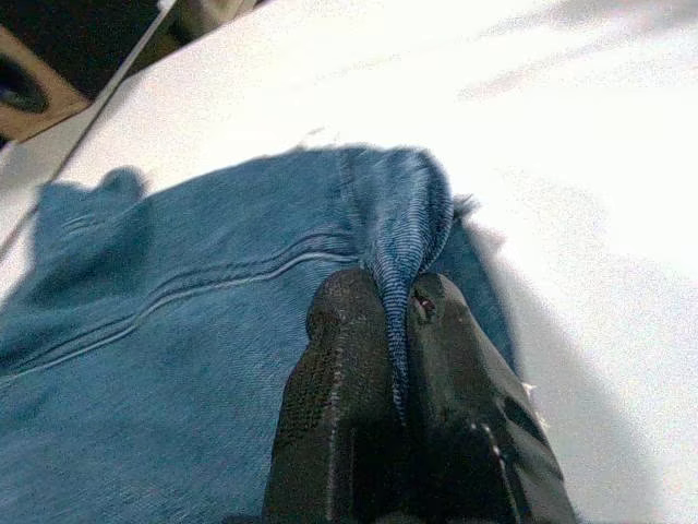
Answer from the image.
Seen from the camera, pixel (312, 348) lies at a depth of 2.7 inches.
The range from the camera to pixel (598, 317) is 5.7 inches.
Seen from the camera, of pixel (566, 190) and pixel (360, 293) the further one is pixel (566, 190).
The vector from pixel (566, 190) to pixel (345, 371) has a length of 6.1 inches.
